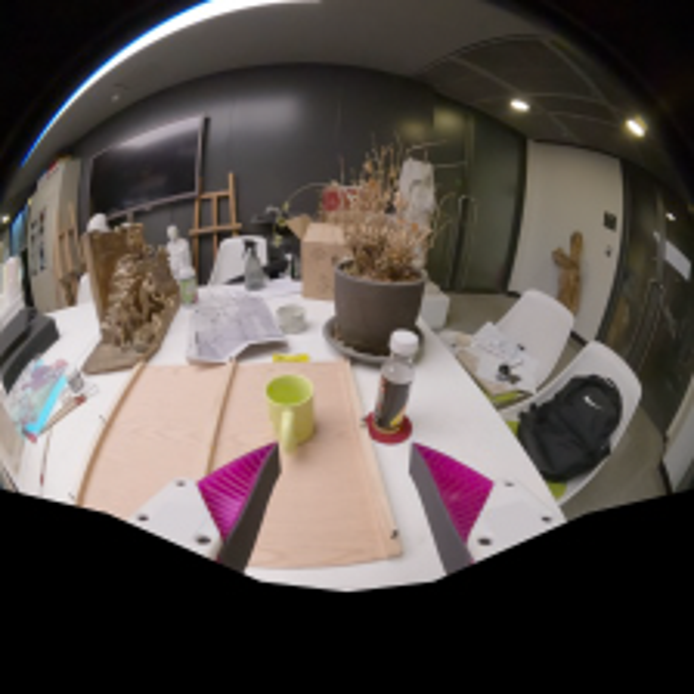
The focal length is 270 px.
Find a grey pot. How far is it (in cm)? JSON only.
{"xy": [367, 311], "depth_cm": 59.6}
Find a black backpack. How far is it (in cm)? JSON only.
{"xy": [565, 438], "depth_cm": 63.5}
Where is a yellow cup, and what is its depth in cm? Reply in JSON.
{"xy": [286, 395], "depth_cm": 45.7}
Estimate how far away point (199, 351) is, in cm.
63.1
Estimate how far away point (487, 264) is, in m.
3.33
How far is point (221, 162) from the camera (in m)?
1.86
